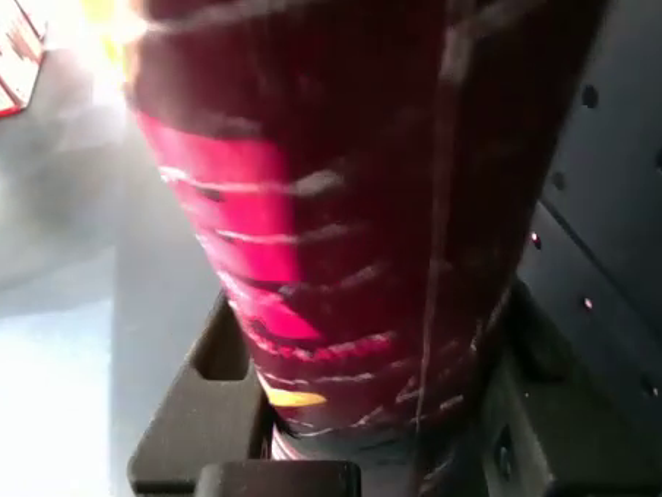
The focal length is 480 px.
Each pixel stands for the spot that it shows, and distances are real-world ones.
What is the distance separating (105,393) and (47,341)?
4.2 cm

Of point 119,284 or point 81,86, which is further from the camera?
point 81,86

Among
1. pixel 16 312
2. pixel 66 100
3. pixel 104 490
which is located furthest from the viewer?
pixel 66 100

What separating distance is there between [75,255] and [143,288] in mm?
46

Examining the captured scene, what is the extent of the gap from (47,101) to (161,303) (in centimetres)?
20.6

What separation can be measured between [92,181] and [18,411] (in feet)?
0.432

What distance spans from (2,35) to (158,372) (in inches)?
10.61

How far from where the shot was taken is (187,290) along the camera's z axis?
0.712 ft

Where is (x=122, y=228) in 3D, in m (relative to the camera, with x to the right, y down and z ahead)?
(-0.108, -0.010, 0.247)

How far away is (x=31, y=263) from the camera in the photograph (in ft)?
0.775

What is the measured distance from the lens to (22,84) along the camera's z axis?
32.4 centimetres

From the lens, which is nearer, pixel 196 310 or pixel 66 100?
pixel 196 310

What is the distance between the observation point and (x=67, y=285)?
22.6cm

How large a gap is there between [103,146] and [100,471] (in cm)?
19.3

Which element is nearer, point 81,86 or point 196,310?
point 196,310

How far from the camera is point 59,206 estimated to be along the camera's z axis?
0.853ft

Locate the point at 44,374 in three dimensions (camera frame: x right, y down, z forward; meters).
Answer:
(-0.120, 0.053, 0.198)

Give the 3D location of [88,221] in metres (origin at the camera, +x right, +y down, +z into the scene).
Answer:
(-0.128, -0.014, 0.251)

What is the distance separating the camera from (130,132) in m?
0.296

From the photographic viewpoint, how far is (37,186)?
10.70 inches

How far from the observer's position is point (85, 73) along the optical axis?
13.55 inches

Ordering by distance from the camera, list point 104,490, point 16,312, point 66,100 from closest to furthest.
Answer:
point 104,490, point 16,312, point 66,100

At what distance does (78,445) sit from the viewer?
0.587 ft
